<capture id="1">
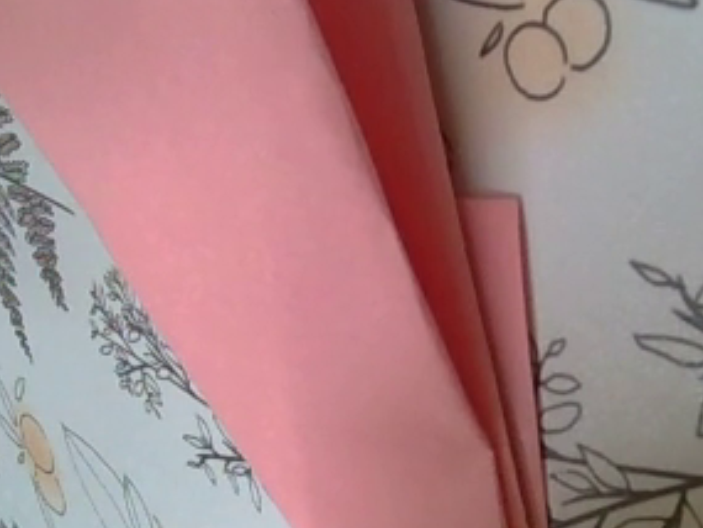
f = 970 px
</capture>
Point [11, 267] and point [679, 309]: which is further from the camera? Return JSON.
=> {"result": "point [11, 267]"}
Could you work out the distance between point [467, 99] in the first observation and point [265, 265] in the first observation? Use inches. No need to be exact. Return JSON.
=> {"result_in": 1}
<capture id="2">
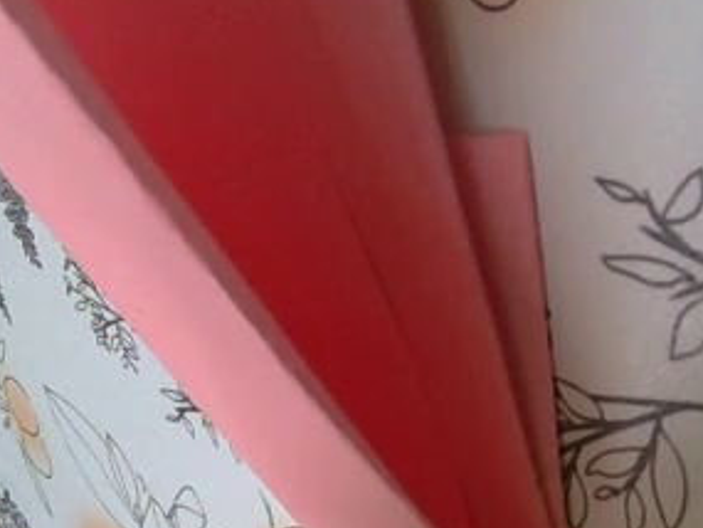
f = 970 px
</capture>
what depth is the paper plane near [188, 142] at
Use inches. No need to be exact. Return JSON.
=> {"result_in": 3}
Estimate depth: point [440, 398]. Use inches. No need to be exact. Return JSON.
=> {"result_in": 3}
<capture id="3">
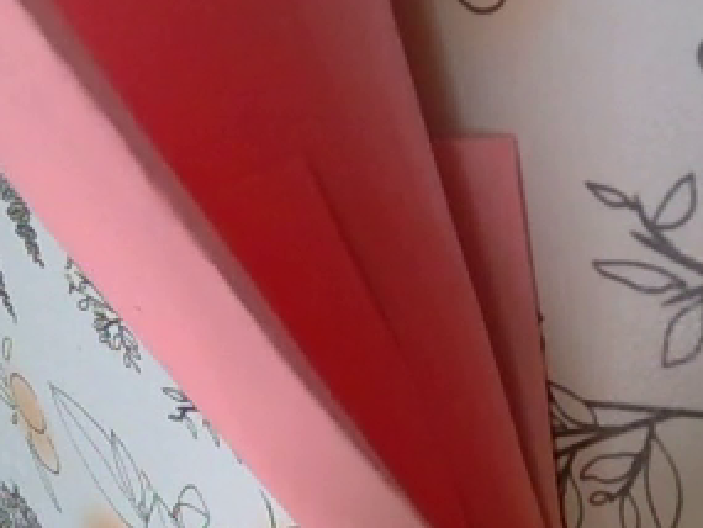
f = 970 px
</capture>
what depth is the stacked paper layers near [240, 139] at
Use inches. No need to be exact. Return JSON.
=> {"result_in": 3}
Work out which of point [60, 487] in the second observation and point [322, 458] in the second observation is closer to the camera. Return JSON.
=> {"result": "point [322, 458] in the second observation"}
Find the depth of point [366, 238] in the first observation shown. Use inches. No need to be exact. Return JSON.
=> {"result_in": 3}
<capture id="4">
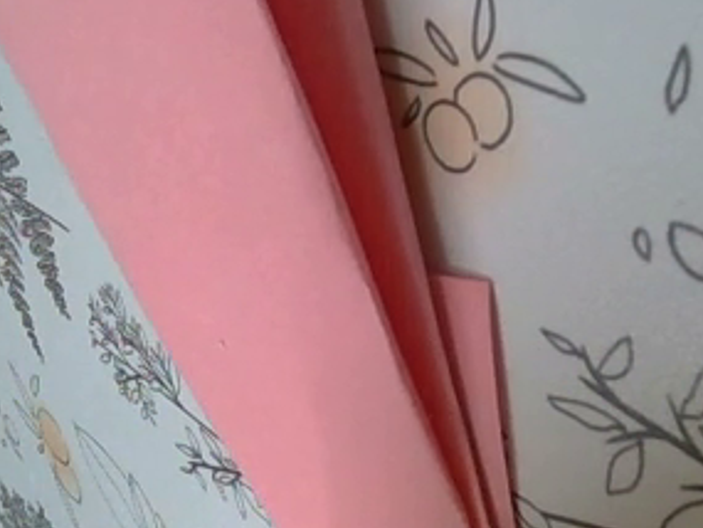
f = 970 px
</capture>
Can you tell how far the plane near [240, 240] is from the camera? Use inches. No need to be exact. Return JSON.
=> {"result_in": 3}
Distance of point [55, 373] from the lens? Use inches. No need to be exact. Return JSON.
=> {"result_in": 6}
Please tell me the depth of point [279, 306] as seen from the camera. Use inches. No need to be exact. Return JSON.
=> {"result_in": 3}
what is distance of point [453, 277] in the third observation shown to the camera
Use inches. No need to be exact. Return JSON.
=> {"result_in": 3}
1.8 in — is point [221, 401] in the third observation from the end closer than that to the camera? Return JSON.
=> {"result": false}
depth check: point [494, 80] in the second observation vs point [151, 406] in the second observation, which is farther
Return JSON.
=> {"result": "point [151, 406] in the second observation"}
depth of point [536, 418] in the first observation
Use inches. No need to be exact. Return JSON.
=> {"result_in": 3}
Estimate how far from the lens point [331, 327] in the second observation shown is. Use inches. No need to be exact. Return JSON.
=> {"result_in": 3}
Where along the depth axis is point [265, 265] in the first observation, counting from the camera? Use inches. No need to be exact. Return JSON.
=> {"result_in": 3}
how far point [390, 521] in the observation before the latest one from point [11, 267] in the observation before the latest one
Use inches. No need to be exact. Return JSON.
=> {"result_in": 3}
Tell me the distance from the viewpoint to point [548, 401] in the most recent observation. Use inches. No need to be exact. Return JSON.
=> {"result_in": 3}
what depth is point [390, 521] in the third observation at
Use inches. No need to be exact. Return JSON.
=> {"result_in": 3}
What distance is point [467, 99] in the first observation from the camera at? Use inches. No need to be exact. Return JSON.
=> {"result_in": 3}
